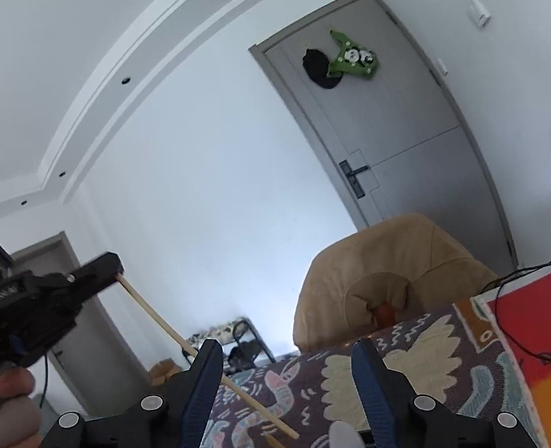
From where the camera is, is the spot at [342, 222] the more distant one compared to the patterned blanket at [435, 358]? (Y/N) Y
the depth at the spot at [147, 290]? 2.41 meters
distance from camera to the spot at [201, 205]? 2.04 meters
